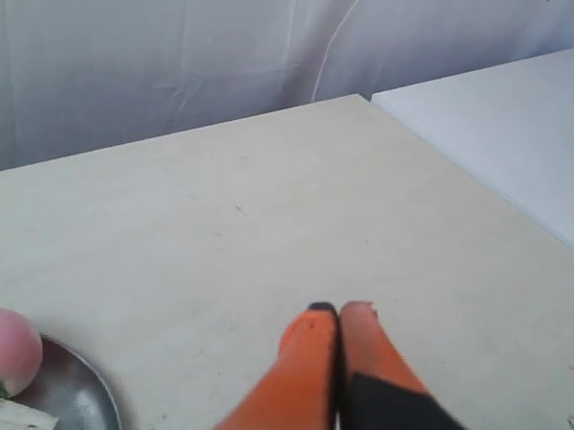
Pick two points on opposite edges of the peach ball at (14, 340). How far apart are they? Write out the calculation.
True span ≈ 6.6 cm
Opposite edges: (14, 312), (14, 394)
Span in the image = 394 - 312 = 82 px
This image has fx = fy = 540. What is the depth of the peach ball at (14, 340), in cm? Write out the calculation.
Depth = focal length · true span / span in the image = 540 · 6.6 / 82 = 43.5 cm
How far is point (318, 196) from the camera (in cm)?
81.9
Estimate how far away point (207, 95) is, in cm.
97.0
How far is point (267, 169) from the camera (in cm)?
83.7
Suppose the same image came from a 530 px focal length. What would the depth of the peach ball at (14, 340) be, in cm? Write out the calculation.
Depth = focal length · true span / span in the image = 530 · 6.6 / 82 = 42.7 cm
